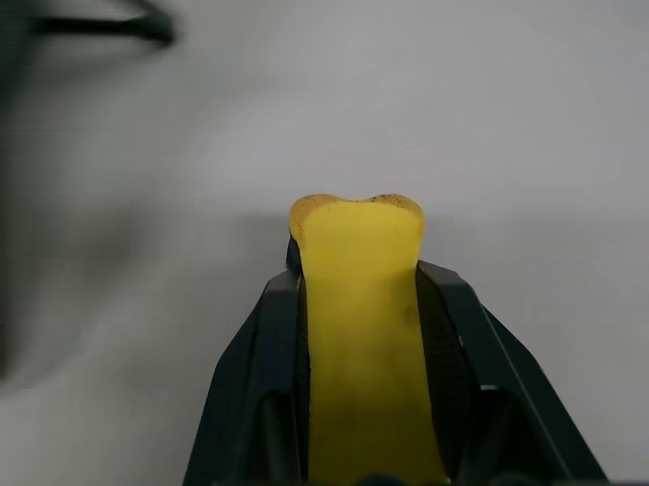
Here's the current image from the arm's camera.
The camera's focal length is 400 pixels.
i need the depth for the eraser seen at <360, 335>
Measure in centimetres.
8.7 centimetres from the camera.
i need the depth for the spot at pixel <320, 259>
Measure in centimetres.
9.3 centimetres from the camera.
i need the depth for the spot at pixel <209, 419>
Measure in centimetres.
6.0 centimetres from the camera.
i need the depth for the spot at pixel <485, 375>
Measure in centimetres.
6.2 centimetres from the camera.
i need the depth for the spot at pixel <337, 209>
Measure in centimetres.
9.7 centimetres from the camera.
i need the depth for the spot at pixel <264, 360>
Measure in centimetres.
6.5 centimetres from the camera.
